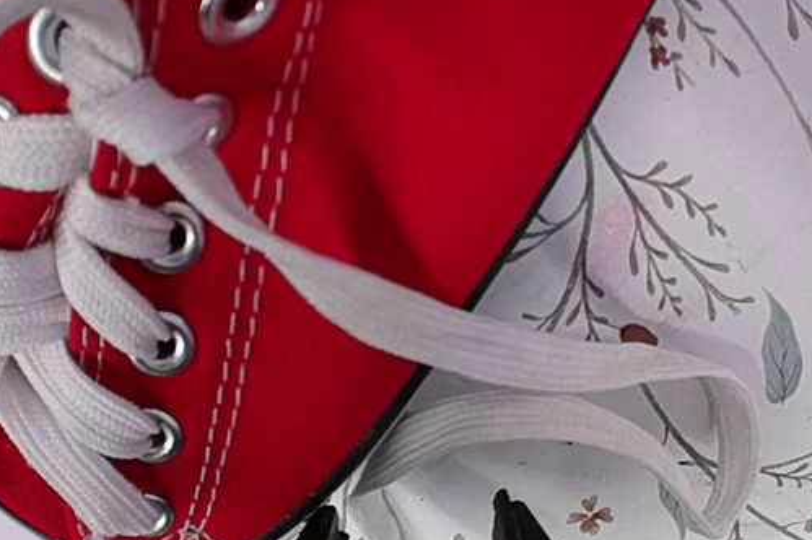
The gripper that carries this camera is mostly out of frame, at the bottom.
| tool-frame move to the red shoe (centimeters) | 1 to the left; 8 up; 0 forward |
